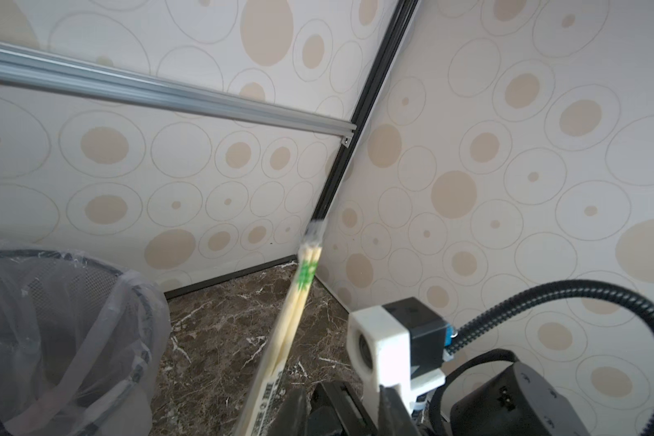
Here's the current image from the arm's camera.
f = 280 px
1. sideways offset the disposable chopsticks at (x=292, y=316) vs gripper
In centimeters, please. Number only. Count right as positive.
-2.1
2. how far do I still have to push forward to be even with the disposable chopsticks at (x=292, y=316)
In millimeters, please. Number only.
31
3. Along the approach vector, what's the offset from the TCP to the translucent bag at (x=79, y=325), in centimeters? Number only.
21.0
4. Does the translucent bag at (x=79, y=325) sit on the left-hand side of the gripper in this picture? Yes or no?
yes
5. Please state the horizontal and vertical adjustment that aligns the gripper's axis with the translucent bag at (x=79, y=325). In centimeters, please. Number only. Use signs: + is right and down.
(-33.6, 15.6)
